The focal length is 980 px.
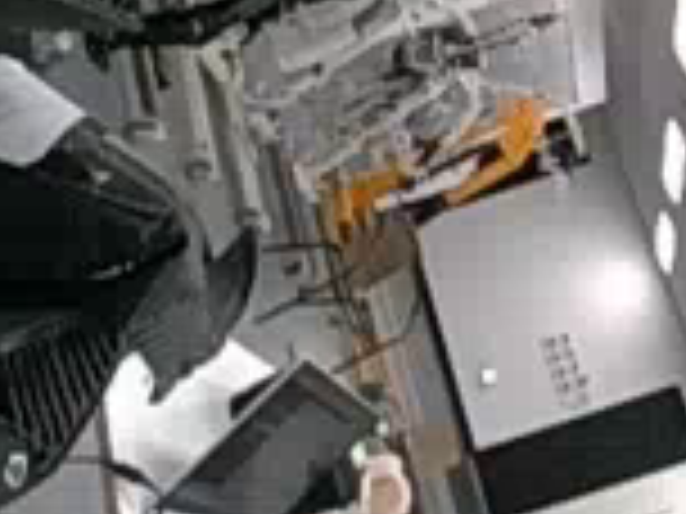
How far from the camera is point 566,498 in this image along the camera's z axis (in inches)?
341.91

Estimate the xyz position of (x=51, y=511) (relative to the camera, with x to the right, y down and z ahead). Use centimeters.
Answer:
(-63.9, 56.1, 235.2)

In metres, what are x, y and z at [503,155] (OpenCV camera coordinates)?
(1.099, -0.697, 6.585)

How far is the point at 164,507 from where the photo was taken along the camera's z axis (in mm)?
1118

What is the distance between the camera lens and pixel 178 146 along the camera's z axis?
399.8 cm

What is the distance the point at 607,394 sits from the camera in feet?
28.275

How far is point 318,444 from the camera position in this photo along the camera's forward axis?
4.400 feet

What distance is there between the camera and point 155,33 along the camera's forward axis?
3405 millimetres

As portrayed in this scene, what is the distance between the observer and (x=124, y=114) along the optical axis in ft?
11.638

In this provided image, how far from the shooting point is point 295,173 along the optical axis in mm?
5845

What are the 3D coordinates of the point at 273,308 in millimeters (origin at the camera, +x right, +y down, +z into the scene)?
(-300, 222, 4549)

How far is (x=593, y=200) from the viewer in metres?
8.682
